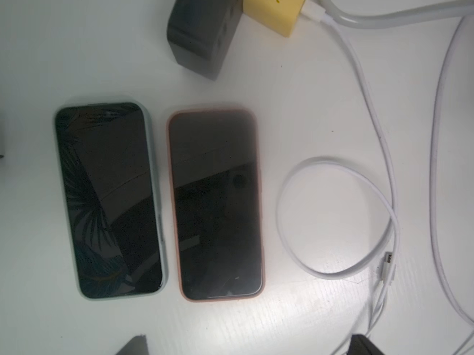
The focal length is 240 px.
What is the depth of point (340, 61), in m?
0.204
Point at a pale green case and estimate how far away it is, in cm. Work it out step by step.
Pixel: (109, 200)
Endpoints: (66, 205), (158, 194)
Span in the image = √((158 - 66)² + (205 - 194)²) = 93 px
Real span ≈ 7.2 cm
Distance from the camera = focal length × real span / span in the image = 240 × 7.2 / 93 = 18.6 cm
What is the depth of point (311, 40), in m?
0.201
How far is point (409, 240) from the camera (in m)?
0.221
